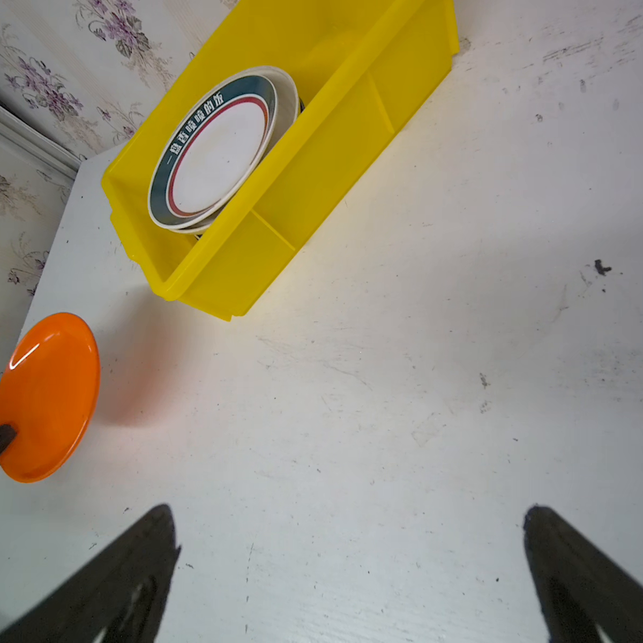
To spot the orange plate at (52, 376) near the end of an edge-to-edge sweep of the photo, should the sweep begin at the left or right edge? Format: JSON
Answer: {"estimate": "right"}
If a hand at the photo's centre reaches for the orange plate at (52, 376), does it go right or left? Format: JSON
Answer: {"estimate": "left"}
